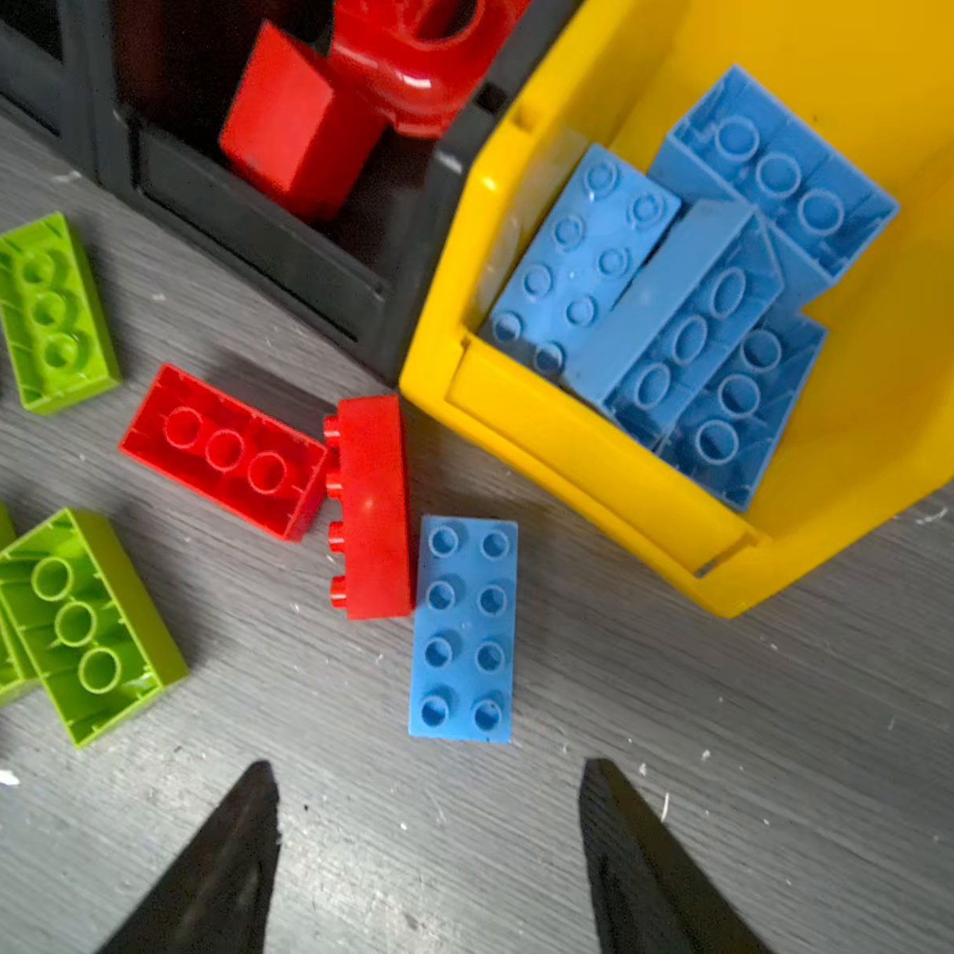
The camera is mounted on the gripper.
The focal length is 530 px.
Prompt: Would shoving the blue brick located at [708, 286] rightward bring it closer to the middle of the picture?
Response: no

Prompt: If this photo were rotated 180 degrees, which side of the studs-up blue lego located at [470, 551] would the blue brick located at [708, 286] be on: right or left?
Response: left

